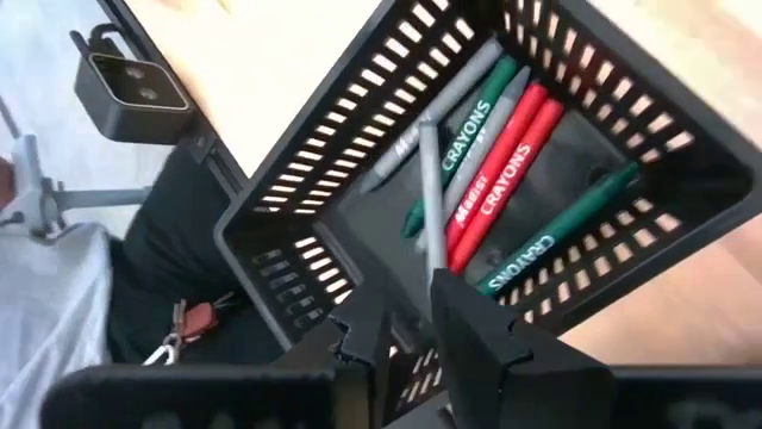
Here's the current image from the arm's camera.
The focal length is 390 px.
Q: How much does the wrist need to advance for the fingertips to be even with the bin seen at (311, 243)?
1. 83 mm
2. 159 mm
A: 1.
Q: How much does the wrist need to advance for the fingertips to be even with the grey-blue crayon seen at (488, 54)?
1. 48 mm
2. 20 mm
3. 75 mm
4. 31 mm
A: 3.
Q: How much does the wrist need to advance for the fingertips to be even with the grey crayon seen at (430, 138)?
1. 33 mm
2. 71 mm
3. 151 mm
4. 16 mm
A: 2.
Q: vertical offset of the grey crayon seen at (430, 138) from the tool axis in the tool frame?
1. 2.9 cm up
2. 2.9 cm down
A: 1.
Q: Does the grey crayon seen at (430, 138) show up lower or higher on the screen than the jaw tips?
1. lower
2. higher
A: 2.
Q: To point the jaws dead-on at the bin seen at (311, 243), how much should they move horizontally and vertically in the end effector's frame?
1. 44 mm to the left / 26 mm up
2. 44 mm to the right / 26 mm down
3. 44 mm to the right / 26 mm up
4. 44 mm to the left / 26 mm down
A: 4.
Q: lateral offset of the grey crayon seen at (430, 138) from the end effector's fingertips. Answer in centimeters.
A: 1.2 cm to the right
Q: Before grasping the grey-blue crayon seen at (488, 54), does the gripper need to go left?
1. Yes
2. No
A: 2.
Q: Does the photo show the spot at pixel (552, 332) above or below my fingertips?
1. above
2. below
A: 2.
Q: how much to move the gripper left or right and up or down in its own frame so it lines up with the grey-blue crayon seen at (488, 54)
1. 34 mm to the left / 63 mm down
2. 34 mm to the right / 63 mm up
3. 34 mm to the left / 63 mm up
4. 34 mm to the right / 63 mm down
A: 2.
